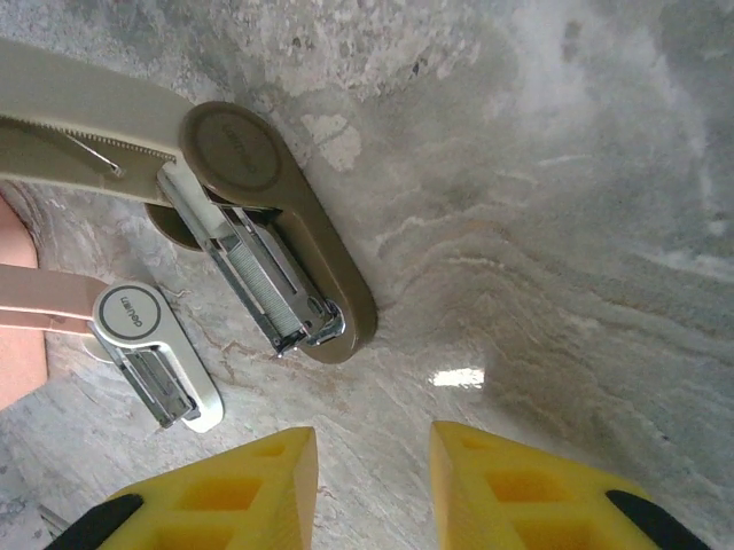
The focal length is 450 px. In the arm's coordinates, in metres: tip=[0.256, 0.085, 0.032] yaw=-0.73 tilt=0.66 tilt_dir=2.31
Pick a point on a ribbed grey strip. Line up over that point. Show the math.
Ribbed grey strip: at (266, 285)
Going straight down, the gripper lands at: (426, 393)
Gap right in the image ≈ -0.034 m
Gap up in the image ≈ 0.027 m
Image right, in the arm's axes = (cos(yaw), sin(yaw)) = (cos(-0.73), sin(-0.73)) = (0.745, -0.667)
Image up, in the arm's axes = (-sin(yaw), cos(yaw)) = (0.667, 0.745)
Move = gap right * image right + gap up * image up = -0.034 * (0.745, -0.667) + 0.027 * (0.667, 0.745) = (-0.007, 0.043) m
New position = tip + move = (0.256, 0.085) + (-0.007, 0.043) = (0.249, 0.128) m
Distance to move = sqrt((-0.007)^2 + 0.043^2) = 0.044 m
Already lined up (within 0.02 m)? 0.044 >= 0.02, so no
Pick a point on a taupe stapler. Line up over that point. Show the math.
Taupe stapler: at (288, 235)
Going straight down, the gripper lands at: (426, 393)
Gap right in the image ≈ -0.031 m
Gap up in the image ≈ 0.038 m
Image right, in the arm's axes = (cos(yaw), sin(yaw)) = (cos(-0.73), sin(-0.73)) = (0.745, -0.667)
Image up, in the arm's axes = (-sin(yaw), cos(yaw)) = (0.667, 0.745)
Move = gap right * image right + gap up * image up = -0.031 * (0.745, -0.667) + 0.038 * (0.667, 0.745) = (0.002, 0.049) m
New position = tip + move = (0.256, 0.085) + (0.002, 0.049) = (0.258, 0.134) m
Distance to move = sqrt(0.002^2 + 0.049^2) = 0.049 m
Already lined up (within 0.02 m)? 0.049 >= 0.02, so no
